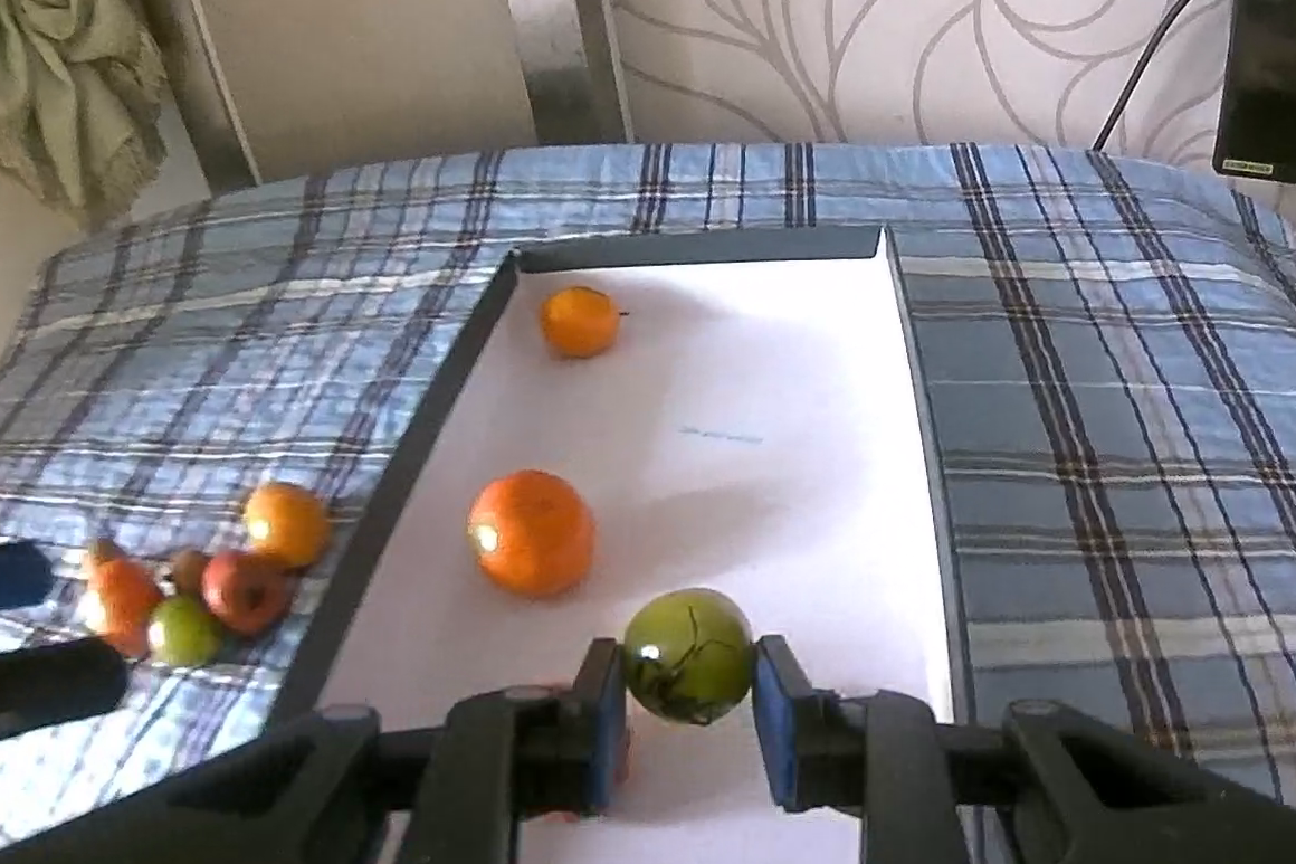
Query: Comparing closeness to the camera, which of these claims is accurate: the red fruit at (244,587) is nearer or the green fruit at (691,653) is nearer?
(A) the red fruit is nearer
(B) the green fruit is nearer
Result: B
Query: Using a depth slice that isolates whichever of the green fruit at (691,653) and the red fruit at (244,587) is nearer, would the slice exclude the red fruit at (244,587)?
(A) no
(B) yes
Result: B
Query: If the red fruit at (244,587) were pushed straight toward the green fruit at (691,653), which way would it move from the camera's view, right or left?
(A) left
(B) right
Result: B
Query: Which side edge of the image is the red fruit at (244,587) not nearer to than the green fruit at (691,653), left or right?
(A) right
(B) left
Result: A
